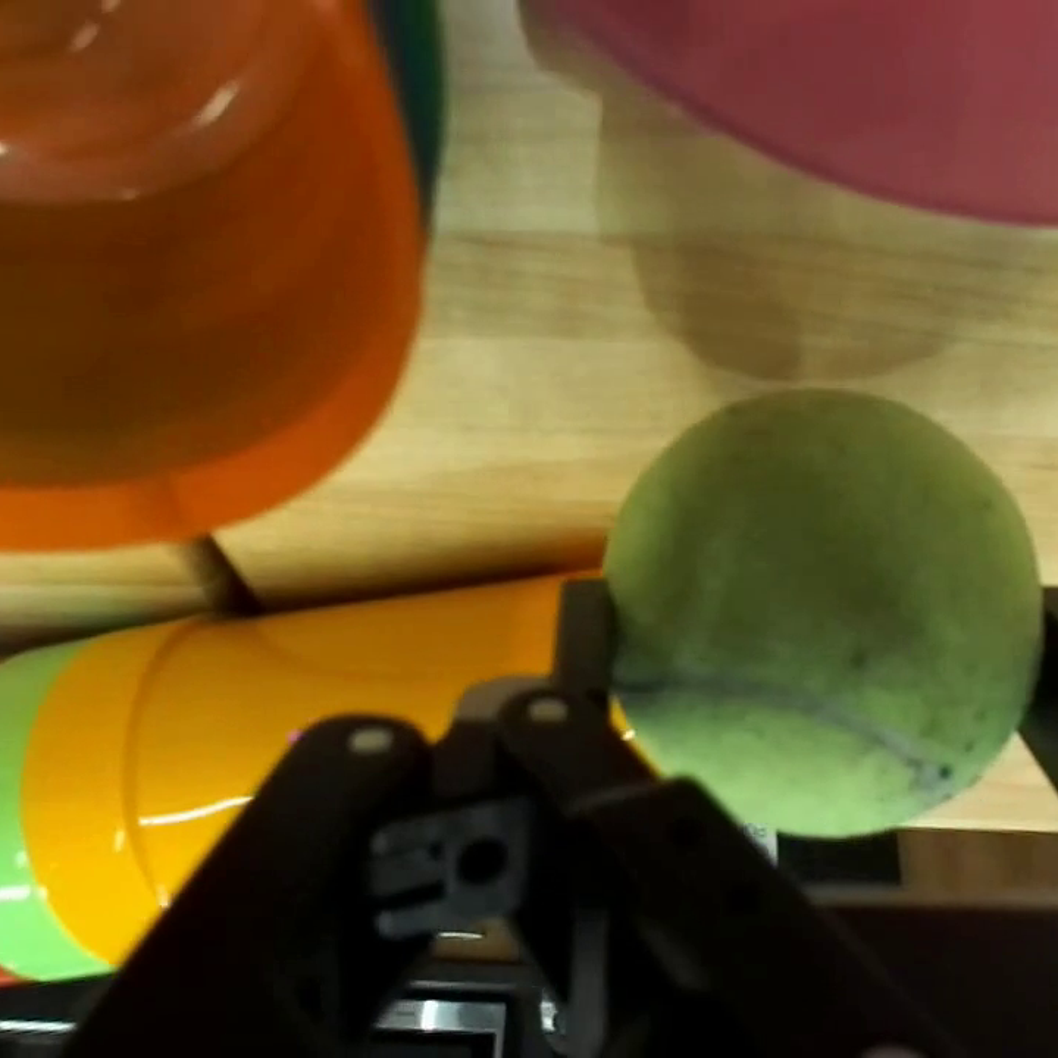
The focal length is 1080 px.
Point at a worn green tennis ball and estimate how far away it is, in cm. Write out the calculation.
Location: (825, 589)
Opposite edges: (822, 391), (822, 835)
Apparent size = 835 - 391 = 444 px
Real size ≈ 6.4 cm
Distance = focal length · real size / apparent size = 1080 · 6.4 / 444 = 15.6 cm
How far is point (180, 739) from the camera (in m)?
0.24
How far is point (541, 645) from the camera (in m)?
0.23
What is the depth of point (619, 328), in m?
0.18
